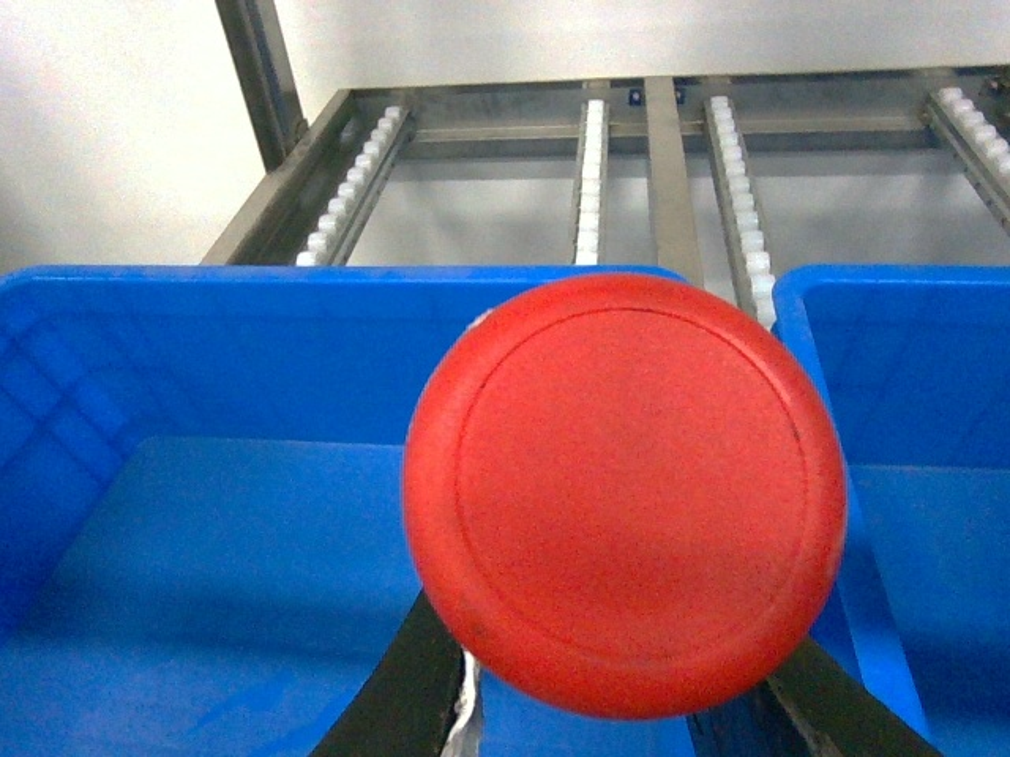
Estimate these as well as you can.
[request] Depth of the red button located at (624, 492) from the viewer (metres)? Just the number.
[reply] 0.06
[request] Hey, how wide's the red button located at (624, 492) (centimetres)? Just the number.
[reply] 4
